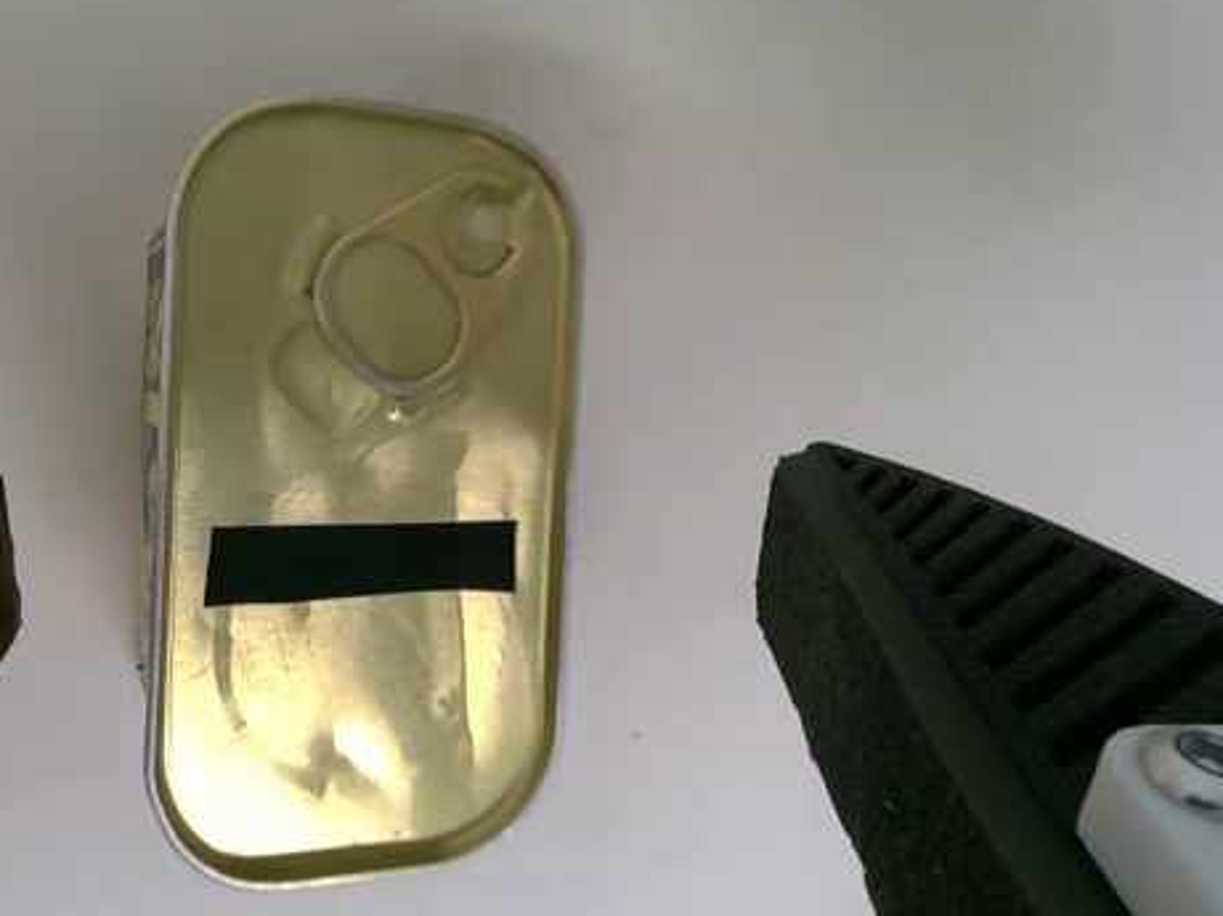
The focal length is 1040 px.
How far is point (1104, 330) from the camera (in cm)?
24.2
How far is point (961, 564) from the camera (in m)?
0.091
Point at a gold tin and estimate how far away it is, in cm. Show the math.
Position in the image: (362, 261)
Opposite edges: (359, 107), (359, 872)
Span in the image = 872 − 107 = 765 px
Actual span ≈ 9.7 cm
Depth = focal length × actual span ÷ span in the image = 1040 × 9.7 ÷ 765 = 13.2 cm
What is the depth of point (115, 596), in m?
0.168
